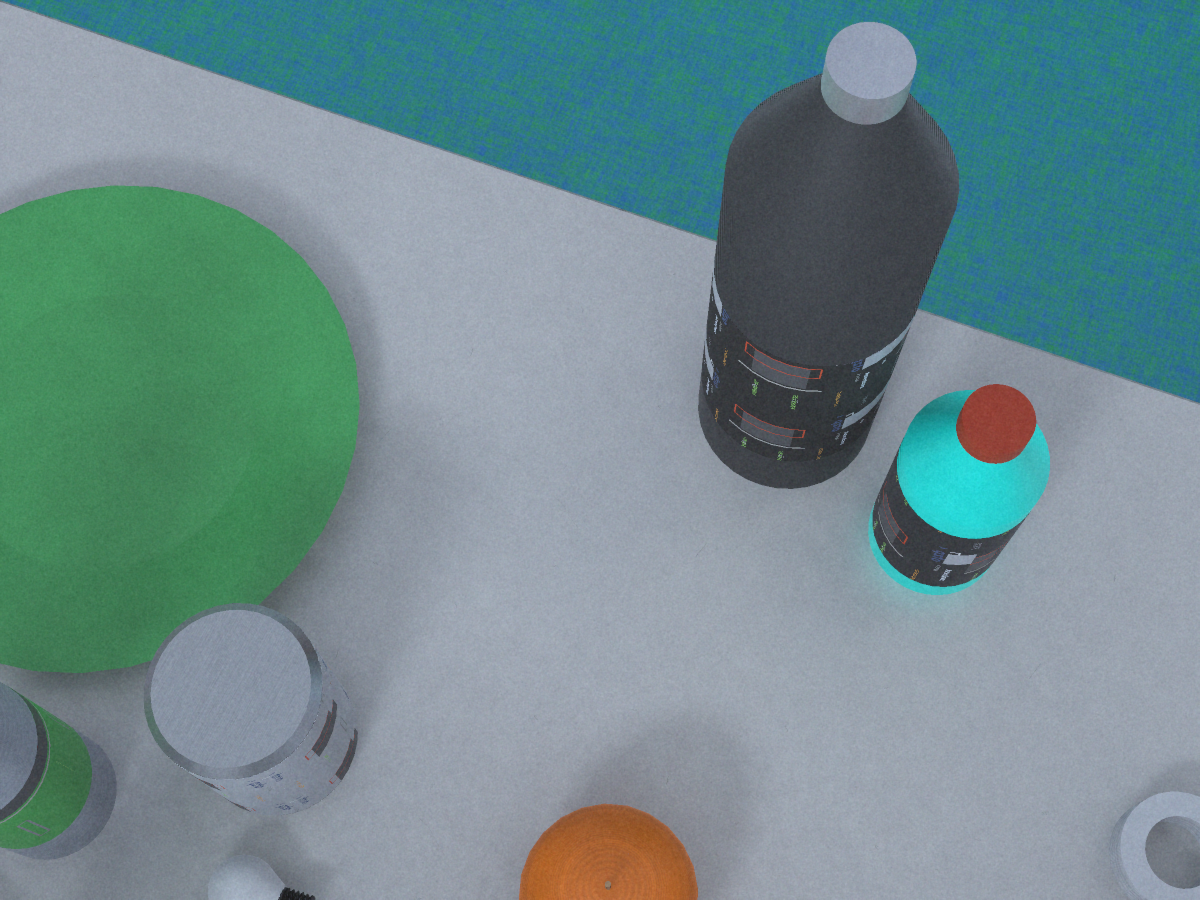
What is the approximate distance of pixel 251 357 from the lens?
861 millimetres

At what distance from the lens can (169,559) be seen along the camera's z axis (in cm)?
82.4

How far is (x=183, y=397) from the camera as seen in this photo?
0.855 meters

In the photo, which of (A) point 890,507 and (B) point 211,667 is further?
(A) point 890,507

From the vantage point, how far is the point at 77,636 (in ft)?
2.629

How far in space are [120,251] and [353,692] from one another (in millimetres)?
265

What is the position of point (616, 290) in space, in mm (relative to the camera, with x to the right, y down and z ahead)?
(9, -83, 878)

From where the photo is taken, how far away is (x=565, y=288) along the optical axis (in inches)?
34.59

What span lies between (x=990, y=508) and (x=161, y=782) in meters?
0.400

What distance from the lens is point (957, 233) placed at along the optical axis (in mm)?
1594

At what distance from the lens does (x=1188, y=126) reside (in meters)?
1.631

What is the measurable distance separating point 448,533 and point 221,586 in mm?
112

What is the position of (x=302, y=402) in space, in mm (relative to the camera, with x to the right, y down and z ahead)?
(-149, -24, 845)

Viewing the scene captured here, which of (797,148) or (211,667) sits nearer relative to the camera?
(797,148)

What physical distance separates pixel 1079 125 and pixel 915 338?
86.2cm

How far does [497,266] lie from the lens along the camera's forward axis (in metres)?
0.883

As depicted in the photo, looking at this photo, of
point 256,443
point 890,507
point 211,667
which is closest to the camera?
point 211,667

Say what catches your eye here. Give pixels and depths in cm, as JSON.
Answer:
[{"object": "bottle", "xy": [958, 489], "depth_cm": 71.0}]
